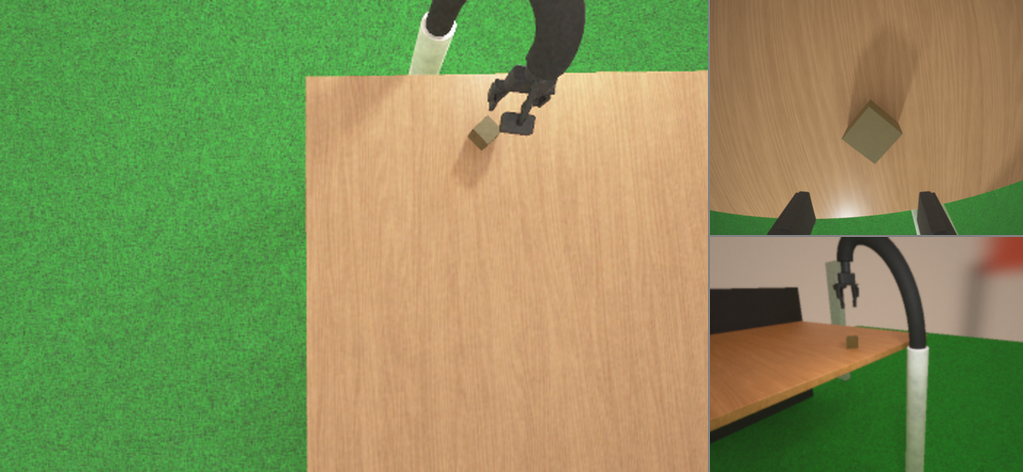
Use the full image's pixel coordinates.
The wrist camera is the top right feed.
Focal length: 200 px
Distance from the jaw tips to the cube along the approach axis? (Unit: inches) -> 5.4 in
